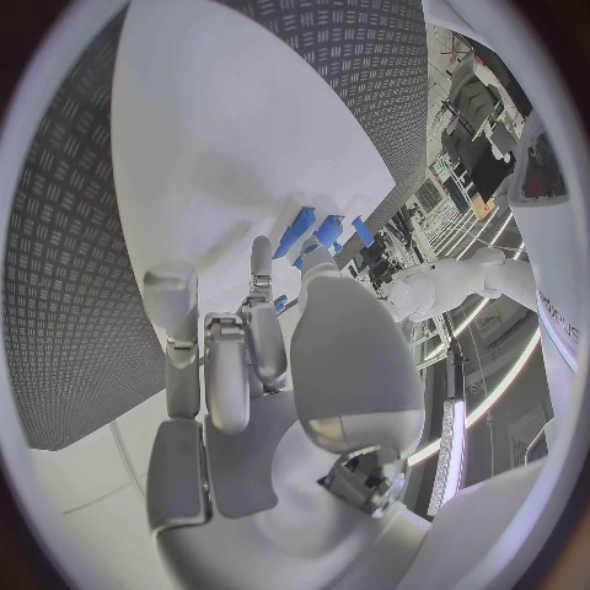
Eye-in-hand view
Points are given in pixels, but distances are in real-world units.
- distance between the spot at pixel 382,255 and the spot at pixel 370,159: 1754 mm
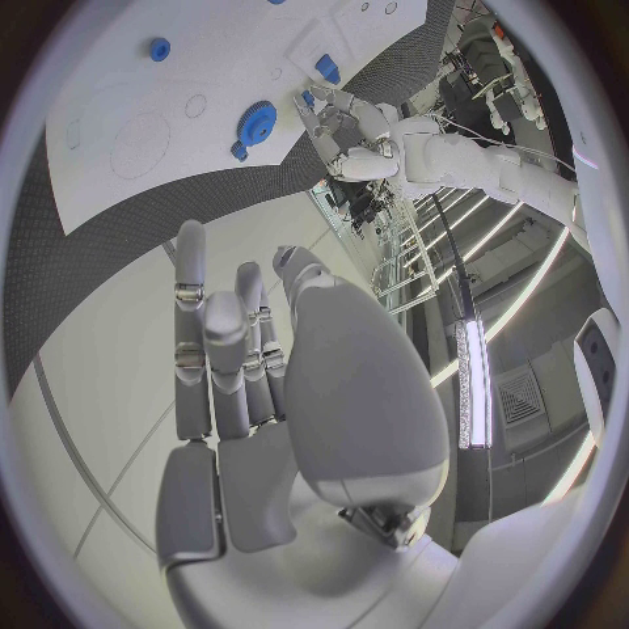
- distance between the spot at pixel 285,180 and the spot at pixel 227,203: 199 mm
